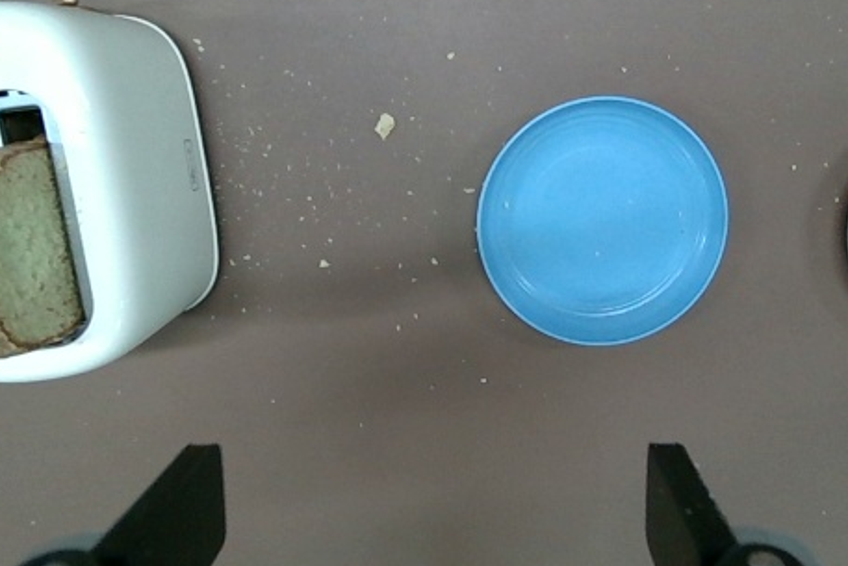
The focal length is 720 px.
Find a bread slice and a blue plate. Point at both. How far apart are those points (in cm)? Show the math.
Bread slice: pixel (0, 240), depth ≈ 35.9 cm
Blue plate: pixel (602, 212), depth ≈ 57.8 cm
Gap in the image plane ≈ 33.8 cm
Depth gap = 57.8 − 35.9 = 21.9 cm
Straight-line distance = √(gap in the image plane² + depth gap²) = √(33.8² + 21.9²) = 40.3 cm
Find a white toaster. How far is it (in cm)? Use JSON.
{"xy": [0, 73], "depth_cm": 39.5}
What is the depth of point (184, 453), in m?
0.141
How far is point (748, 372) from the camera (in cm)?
60.7
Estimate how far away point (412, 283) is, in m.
0.585
